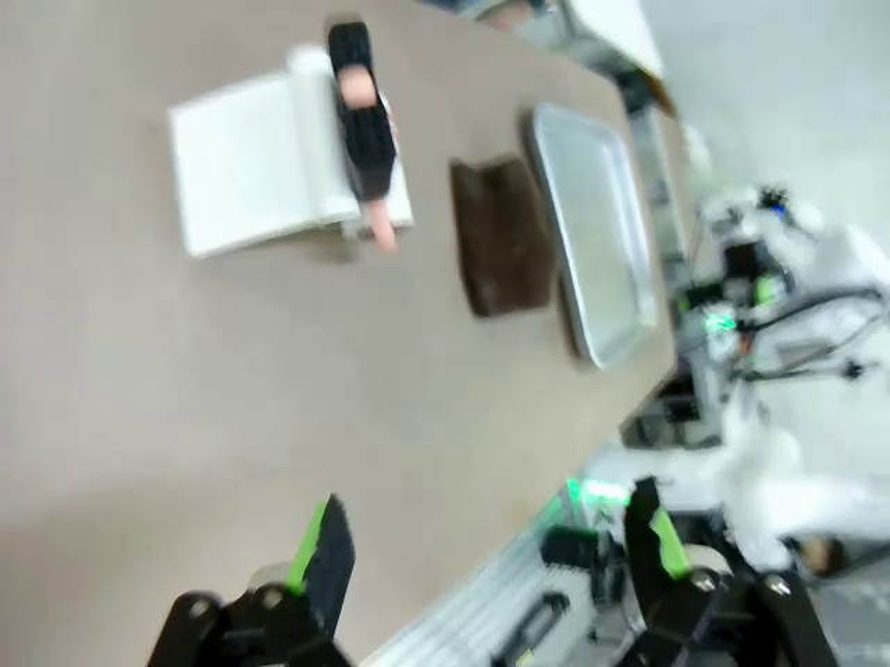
> Assuming x increases rightward, does the silver tray near (581, 156) have a larger x-coordinate than the image's centre pixel?
Yes.
> Between saying the silver tray near (581, 156) is on the photo's right and saying it is on the photo's left, which is accurate, the first or the second?
The first.
